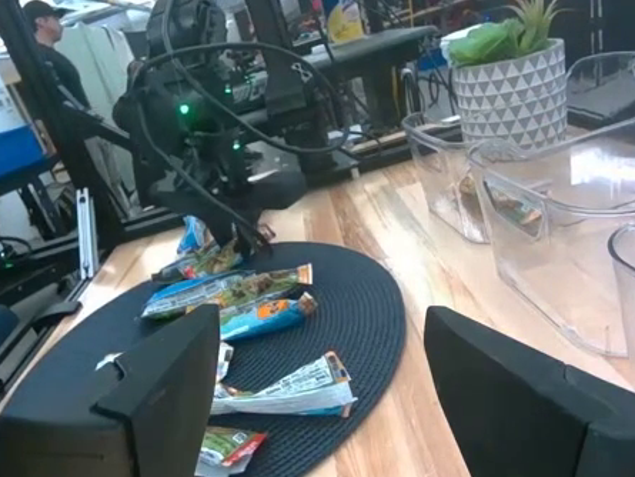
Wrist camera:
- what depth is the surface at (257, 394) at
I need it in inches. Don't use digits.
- Twelve inches
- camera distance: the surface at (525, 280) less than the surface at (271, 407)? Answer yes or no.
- No
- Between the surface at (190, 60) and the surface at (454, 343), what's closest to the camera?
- The surface at (454, 343)
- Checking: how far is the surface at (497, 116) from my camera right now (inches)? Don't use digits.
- Twenty-four inches
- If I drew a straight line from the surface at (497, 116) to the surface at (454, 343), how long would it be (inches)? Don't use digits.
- Twenty-three inches
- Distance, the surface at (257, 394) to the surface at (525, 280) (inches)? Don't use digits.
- Nine inches
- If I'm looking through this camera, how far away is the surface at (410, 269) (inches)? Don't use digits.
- Eighteen inches
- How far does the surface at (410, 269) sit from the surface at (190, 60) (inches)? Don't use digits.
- Eleven inches
